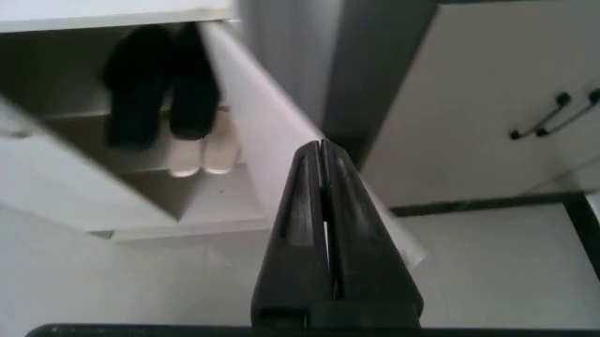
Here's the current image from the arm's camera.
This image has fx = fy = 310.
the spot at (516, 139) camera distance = 46.0 centimeters.
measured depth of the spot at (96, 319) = 85.2 centimeters.
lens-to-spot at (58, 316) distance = 86.5 centimeters.
